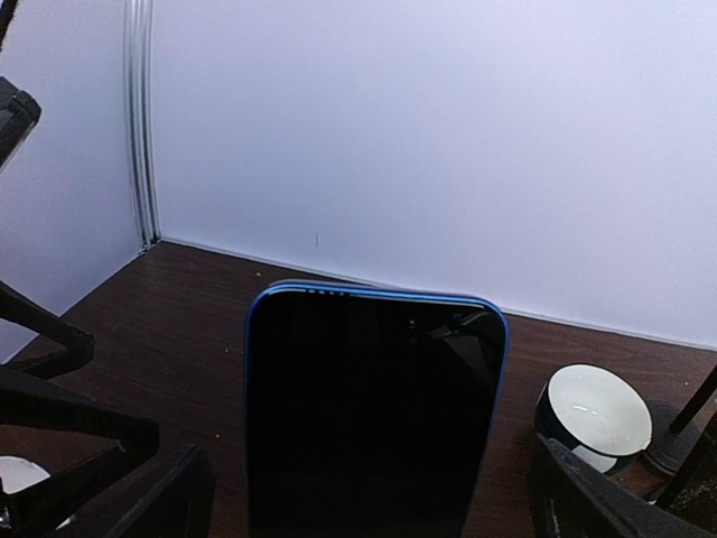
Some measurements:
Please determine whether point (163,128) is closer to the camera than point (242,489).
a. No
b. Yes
a
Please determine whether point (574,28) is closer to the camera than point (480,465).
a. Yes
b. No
b
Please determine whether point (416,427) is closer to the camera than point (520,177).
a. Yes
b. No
a
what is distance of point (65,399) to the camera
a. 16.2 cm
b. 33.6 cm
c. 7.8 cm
c
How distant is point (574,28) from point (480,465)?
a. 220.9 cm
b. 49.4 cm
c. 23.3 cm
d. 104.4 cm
b
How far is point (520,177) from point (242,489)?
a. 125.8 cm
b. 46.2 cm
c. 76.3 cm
b
